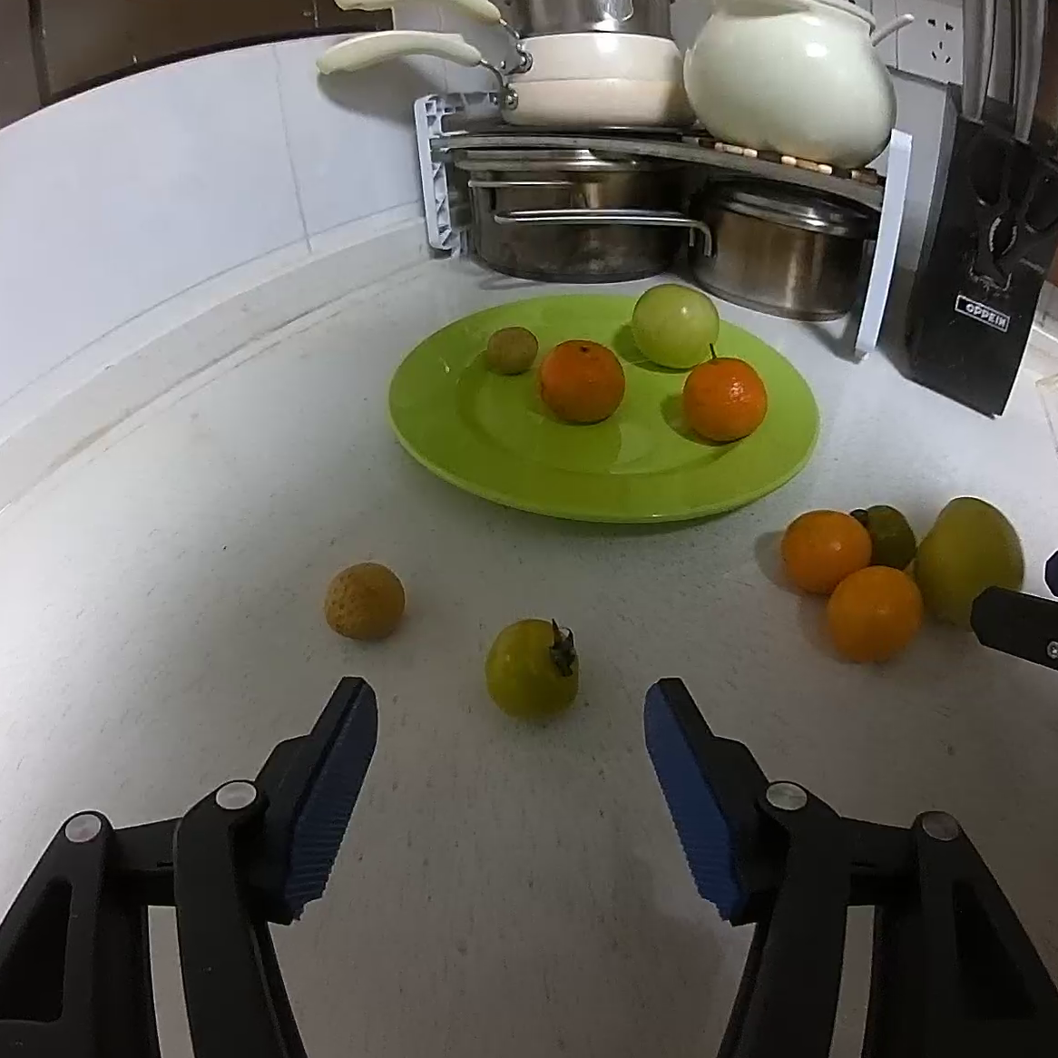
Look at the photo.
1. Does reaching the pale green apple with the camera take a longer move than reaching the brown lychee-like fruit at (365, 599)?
Yes
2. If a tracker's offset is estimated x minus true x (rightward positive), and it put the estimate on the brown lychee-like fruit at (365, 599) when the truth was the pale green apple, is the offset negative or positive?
Negative
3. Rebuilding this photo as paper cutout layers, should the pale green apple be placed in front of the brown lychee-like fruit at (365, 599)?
No
